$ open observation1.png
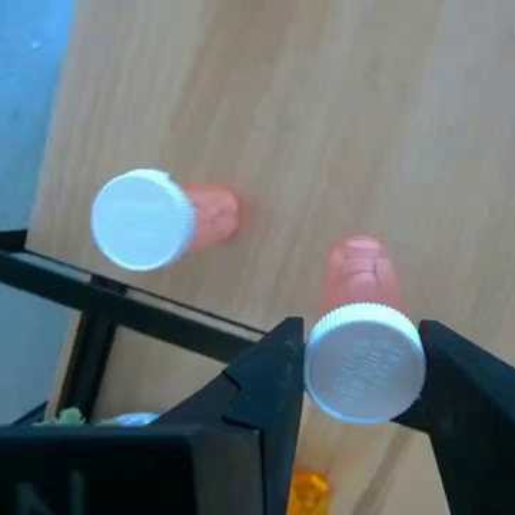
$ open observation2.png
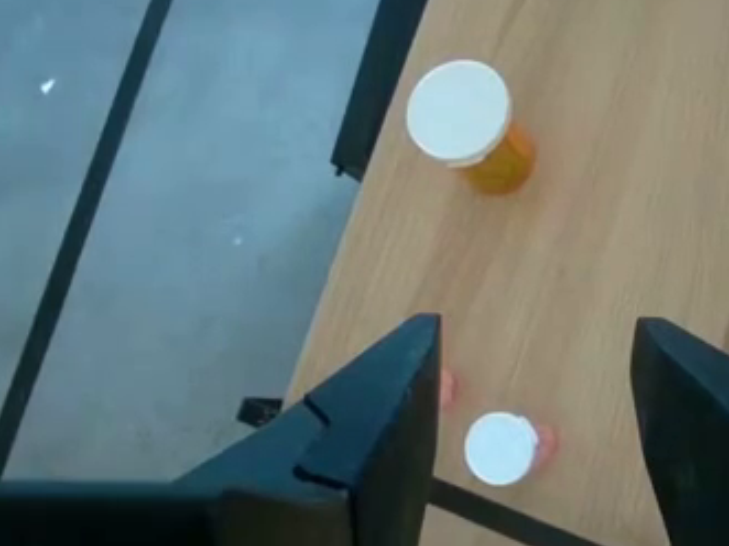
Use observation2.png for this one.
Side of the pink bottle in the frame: right.
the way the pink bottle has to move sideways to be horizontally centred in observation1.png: right.
